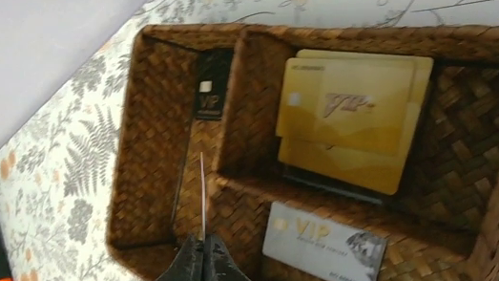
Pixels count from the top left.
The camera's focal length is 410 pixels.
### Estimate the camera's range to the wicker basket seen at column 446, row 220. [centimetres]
approx. 24.4 centimetres

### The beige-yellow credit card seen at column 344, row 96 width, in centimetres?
approx. 5.3 centimetres

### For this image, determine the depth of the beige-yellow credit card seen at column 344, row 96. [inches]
approx. 10.2 inches

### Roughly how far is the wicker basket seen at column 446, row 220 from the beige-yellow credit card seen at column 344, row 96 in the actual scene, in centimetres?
approx. 9.6 centimetres

